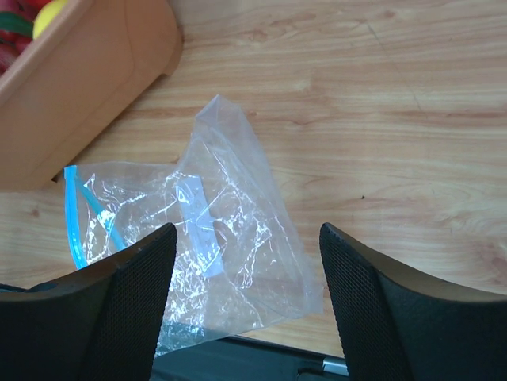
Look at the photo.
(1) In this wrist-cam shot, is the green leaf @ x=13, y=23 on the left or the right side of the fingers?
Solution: left
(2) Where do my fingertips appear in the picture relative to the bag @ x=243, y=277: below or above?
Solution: above
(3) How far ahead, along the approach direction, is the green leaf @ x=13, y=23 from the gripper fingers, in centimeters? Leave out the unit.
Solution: 30.4
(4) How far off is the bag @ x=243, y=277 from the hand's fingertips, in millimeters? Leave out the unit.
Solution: 221
